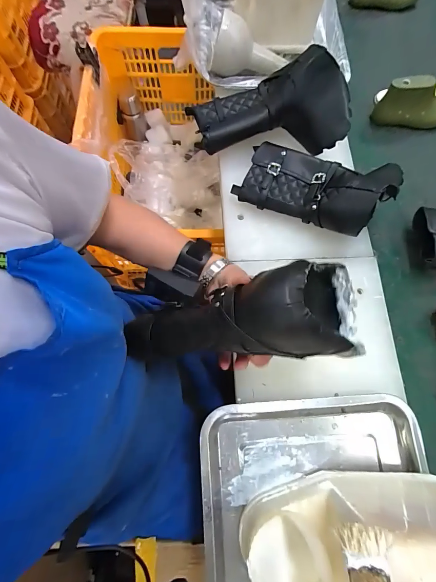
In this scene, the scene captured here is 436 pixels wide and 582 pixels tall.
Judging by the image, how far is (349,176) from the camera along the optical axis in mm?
455

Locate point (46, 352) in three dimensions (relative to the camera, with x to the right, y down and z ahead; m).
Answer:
(-0.109, 0.039, 0.187)

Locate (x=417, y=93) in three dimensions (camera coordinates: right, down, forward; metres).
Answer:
(0.396, -0.392, 0.581)

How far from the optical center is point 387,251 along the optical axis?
0.536 m

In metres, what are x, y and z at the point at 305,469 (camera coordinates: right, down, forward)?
(0.117, 0.236, 0.388)

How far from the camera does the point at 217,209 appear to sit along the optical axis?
0.929m

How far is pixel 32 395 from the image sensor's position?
0.182 m

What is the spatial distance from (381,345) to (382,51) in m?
0.863

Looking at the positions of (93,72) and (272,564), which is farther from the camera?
(93,72)

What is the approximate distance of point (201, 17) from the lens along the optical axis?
0.605 m

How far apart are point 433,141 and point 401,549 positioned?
71.9cm

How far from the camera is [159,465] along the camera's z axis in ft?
1.373

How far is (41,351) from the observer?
18.3 centimetres

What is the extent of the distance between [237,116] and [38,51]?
0.757 metres

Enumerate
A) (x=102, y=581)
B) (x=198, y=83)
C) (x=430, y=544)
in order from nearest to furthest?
1. (x=430, y=544)
2. (x=102, y=581)
3. (x=198, y=83)

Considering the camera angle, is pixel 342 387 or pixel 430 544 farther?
pixel 342 387

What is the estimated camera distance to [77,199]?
272 millimetres

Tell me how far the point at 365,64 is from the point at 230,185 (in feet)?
2.321

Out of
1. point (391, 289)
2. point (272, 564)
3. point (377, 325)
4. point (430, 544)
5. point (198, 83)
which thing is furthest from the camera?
point (198, 83)

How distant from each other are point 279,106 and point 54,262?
1.493 ft

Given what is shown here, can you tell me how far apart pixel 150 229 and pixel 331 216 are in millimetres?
287

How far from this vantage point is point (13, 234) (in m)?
0.176

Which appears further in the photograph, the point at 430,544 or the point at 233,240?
the point at 233,240
